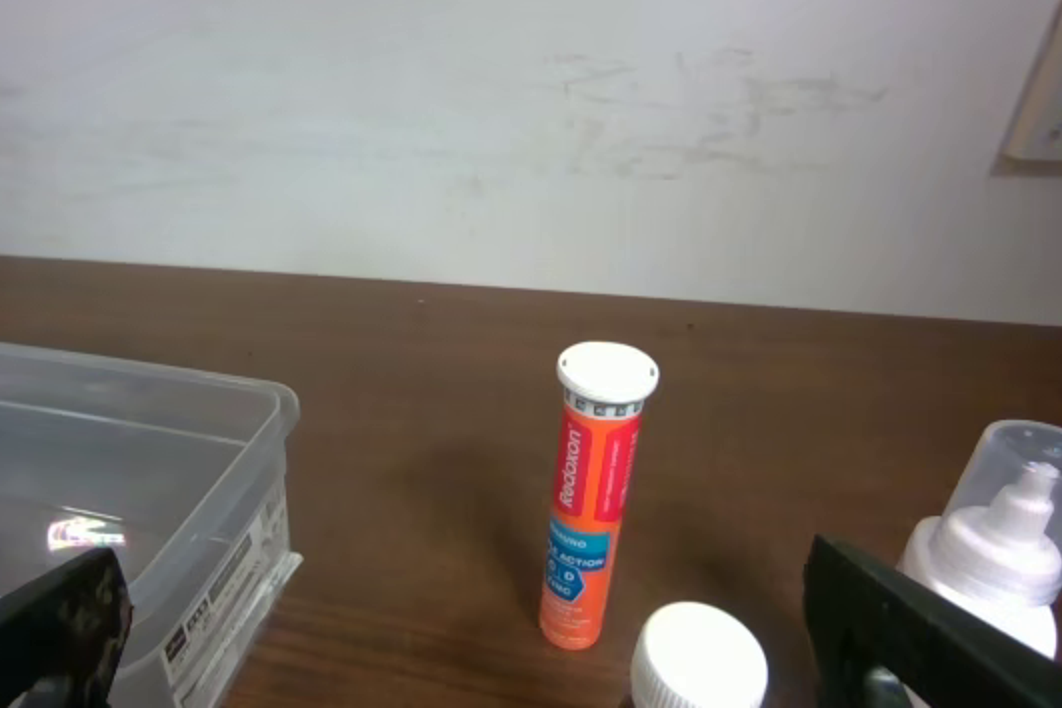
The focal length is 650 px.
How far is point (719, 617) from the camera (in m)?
0.16
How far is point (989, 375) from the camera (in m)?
0.48
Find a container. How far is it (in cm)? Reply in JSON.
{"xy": [609, 375], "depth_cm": 22.0}
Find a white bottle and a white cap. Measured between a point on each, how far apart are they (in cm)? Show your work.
White bottle: pixel (995, 551), depth ≈ 18.1 cm
White cap: pixel (697, 657), depth ≈ 15.1 cm
Offset in the image plane ≈ 9.7 cm
Depth offset = 18.1 - 15.1 = 3.0 cm
Straight-line distance = √(offset in the image plane² + depth offset²) = √(9.7² + 3.0²) = 10.2 cm
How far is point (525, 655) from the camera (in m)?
0.28
